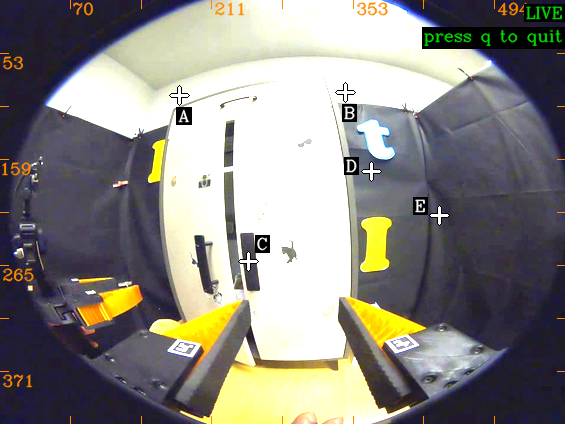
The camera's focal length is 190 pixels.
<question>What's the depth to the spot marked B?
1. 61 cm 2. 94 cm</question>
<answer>2.</answer>
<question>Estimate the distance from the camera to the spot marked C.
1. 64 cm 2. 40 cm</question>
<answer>2.</answer>
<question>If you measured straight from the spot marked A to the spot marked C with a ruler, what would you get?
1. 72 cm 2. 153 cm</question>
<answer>2.</answer>
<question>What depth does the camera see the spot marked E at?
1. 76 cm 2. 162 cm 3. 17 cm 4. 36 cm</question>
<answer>1.</answer>
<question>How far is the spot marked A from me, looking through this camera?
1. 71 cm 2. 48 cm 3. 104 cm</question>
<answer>3.</answer>
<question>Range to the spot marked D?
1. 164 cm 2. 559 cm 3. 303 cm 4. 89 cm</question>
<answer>4.</answer>
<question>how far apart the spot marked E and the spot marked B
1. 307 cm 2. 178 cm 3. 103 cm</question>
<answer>3.</answer>
